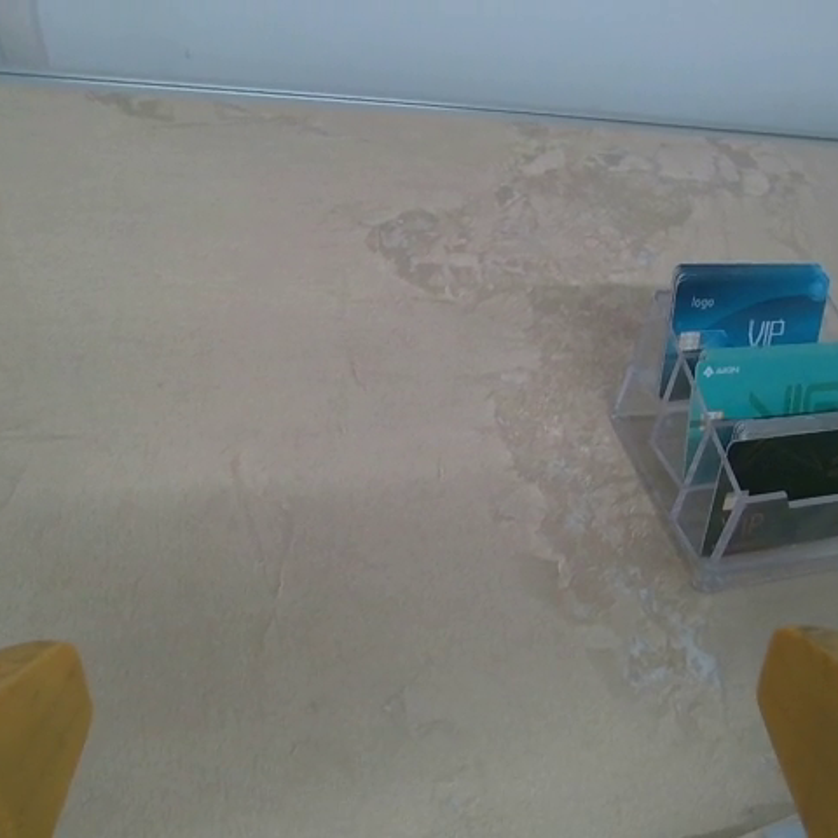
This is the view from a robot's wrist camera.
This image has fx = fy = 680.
**Where, right or left, would the blue card at pixel [725, 304] be in a top-bottom flipped copy of the picture?
[A] right
[B] left**
A

**Viewed in portrait after an anticlockwise quarter-turn, does the blue card at pixel [725, 304] lie toward the top or bottom?
[A] top
[B] bottom**
A

**Were the photo reflected across its horizontal midline, where would the teal credit card at pixel [784, 379] end up, right or left?
[A] right
[B] left**
A

